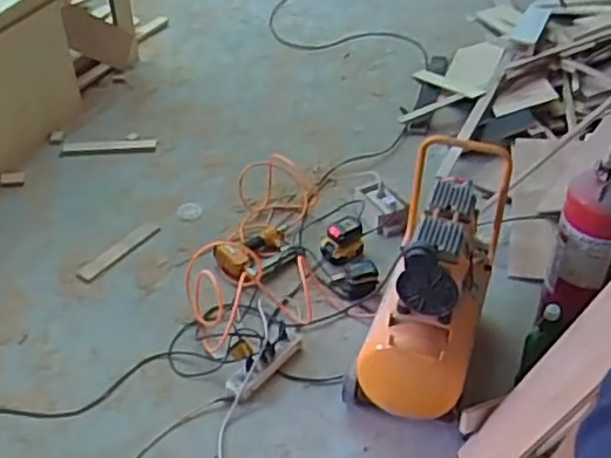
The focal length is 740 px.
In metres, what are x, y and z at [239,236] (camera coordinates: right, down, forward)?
(-0.195, 0.021, 2.199)

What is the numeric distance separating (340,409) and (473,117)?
4.283ft

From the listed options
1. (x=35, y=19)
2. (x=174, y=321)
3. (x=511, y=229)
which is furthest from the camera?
(x=35, y=19)

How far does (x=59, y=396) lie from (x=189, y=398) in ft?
1.053

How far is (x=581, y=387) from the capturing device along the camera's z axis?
1.186 metres

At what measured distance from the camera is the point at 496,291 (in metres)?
2.041

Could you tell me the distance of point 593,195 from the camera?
1.533m

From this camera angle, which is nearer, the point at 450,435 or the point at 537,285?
the point at 450,435

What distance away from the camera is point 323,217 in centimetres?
226.7

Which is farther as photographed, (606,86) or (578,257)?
(606,86)

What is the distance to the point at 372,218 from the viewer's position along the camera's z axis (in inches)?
87.10

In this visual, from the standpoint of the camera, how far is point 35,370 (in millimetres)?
1854

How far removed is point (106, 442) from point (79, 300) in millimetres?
483

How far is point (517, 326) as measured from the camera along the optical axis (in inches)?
77.86

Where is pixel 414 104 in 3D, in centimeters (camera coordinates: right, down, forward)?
(41.5, -47.3, 282.0)

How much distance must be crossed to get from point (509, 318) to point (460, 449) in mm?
481

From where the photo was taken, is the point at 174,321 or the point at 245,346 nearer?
the point at 245,346

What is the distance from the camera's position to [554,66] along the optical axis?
2768 millimetres

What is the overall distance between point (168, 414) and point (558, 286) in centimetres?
95.6

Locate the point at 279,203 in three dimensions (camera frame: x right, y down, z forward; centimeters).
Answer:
(-8.2, -8.2, 236.8)

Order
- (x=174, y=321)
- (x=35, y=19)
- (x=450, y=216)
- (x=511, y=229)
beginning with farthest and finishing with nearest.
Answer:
(x=35, y=19)
(x=511, y=229)
(x=174, y=321)
(x=450, y=216)

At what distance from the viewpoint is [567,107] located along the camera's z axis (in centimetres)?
264.6

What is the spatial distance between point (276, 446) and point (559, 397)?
2.286ft
